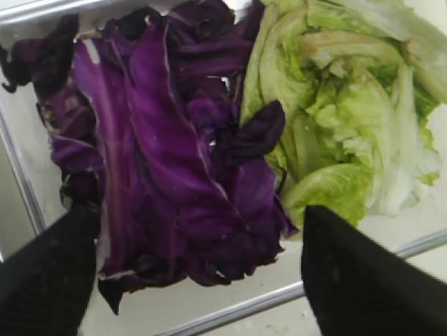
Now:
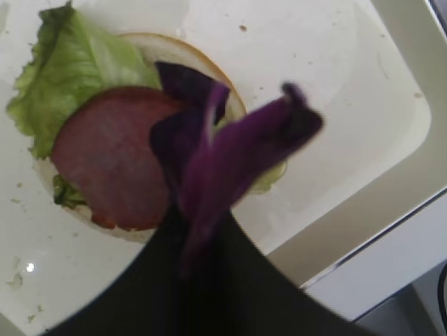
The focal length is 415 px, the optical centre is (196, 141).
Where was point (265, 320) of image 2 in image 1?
on the gripper
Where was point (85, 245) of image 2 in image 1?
out of view
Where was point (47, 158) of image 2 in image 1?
out of view
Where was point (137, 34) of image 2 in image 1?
out of view
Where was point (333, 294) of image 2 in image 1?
out of view
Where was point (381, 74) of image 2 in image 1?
out of view
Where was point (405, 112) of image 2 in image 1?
out of view
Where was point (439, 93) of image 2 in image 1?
out of view
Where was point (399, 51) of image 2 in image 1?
out of view
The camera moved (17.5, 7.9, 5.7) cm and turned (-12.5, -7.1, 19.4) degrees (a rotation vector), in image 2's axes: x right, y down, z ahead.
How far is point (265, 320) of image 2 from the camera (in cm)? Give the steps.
In image 1: it moves with the camera, so can't triangulate
Estimated depth ~ 6.4 cm
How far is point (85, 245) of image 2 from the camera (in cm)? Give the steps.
In image 1: out of view, so can't triangulate
Estimated depth ~ 20.6 cm
